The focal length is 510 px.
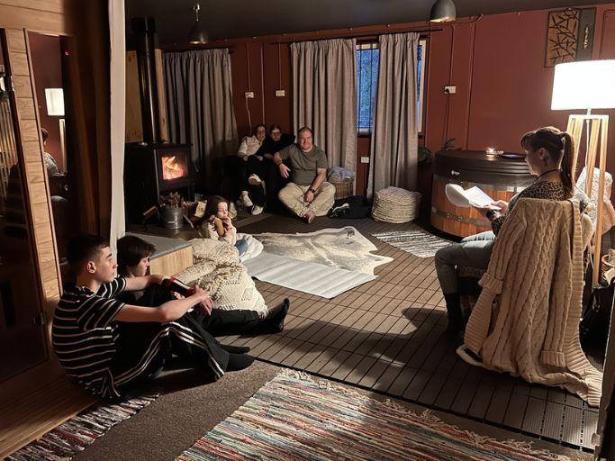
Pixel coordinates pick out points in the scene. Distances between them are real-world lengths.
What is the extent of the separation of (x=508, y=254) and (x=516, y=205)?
0.72 feet

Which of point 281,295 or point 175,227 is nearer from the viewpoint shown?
point 281,295

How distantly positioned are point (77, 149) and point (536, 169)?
2.10m

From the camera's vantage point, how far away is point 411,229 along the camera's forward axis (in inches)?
206

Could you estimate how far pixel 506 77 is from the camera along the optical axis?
5387mm

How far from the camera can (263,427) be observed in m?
1.99

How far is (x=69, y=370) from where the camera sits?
2.09 metres

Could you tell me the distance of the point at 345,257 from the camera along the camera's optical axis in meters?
4.22

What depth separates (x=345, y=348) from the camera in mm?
2660

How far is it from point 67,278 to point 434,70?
4.64 m

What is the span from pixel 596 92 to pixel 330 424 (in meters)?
2.31

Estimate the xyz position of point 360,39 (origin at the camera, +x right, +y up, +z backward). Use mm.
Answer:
(629, 2271, -6087)

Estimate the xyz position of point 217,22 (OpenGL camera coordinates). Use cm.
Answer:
(-110, 254, -622)

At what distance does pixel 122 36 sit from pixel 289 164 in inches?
149

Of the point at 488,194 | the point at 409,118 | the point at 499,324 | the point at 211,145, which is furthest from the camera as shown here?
the point at 211,145

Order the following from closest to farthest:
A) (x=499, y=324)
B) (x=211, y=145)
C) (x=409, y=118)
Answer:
(x=499, y=324) < (x=409, y=118) < (x=211, y=145)

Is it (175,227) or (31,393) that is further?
(175,227)

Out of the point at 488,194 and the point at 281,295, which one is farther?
the point at 488,194

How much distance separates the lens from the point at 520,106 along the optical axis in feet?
17.7

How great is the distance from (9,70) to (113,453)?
1501mm

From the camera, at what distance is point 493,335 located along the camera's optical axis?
2.37 metres

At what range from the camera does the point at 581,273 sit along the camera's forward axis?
2250 mm

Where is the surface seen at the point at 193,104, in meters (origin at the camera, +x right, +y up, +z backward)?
(-1.64, 1.80, -7.31)
